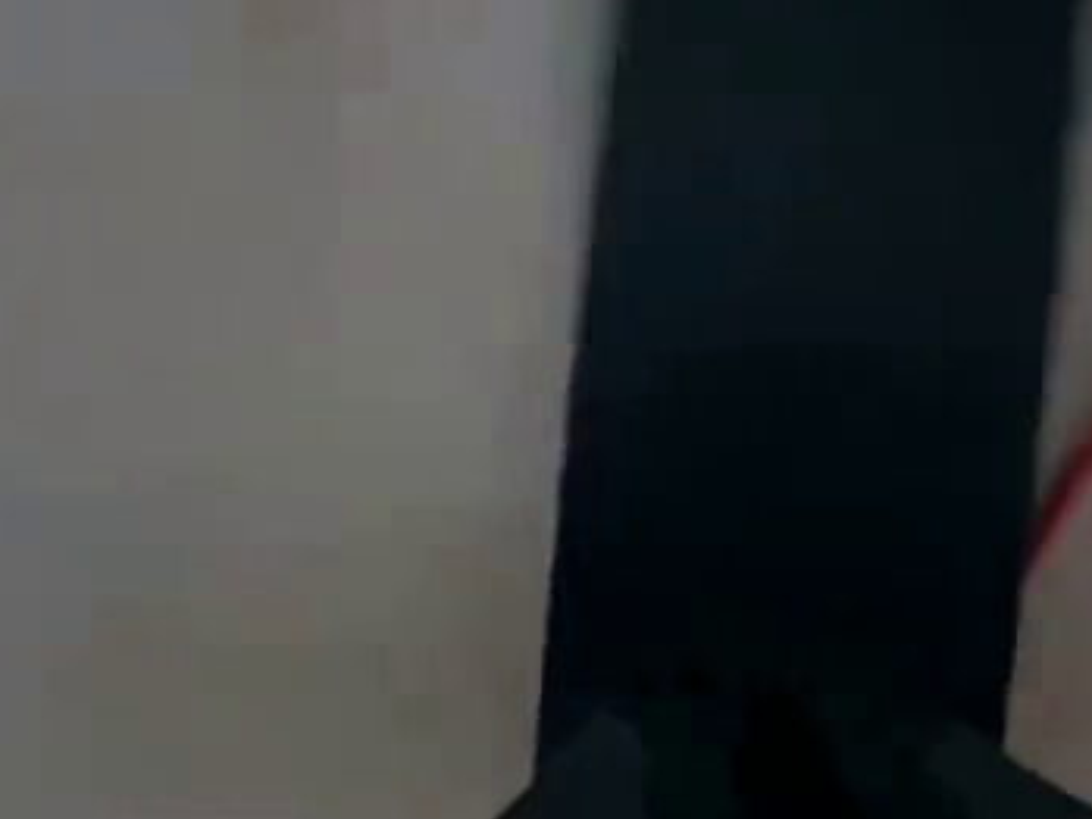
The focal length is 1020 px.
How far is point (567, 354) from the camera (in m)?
0.103
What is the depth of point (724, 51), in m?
0.098
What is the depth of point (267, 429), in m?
0.105
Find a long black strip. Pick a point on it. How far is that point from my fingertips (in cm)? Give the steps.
Where the fingertips would meet: pixel (749, 635), depth ≈ 10.9 cm
Long black strip: pixel (824, 226), depth ≈ 10.0 cm
Ahead = object depth − fingertip depth = 10.0 − 10.9 = -0.9 cm
Right of the fingertips ≈ 0.6 cm
Down from the fingertips ≈ -4.2 cm
Total distance = √(ahead² + right² + down²) = √((-0.9)² + 0.6² + (-4.2)²) = 4.3 cm
